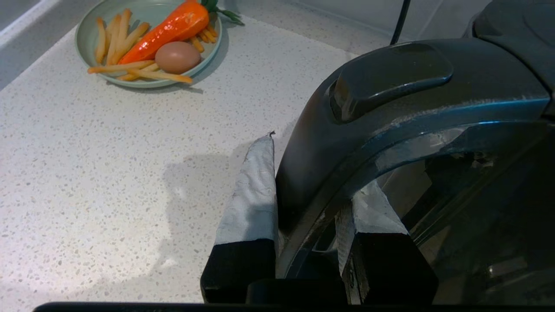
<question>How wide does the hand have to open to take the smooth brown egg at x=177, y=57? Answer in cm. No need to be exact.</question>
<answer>5 centimeters.</answer>
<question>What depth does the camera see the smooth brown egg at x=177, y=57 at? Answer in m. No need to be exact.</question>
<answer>0.37 meters.</answer>
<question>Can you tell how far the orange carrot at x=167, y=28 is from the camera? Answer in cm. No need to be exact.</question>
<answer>39 centimeters.</answer>
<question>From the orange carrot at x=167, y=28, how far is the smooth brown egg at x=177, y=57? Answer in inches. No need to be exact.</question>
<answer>2 inches.</answer>
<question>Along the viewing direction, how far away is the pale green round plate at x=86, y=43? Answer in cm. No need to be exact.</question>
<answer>40 centimeters.</answer>
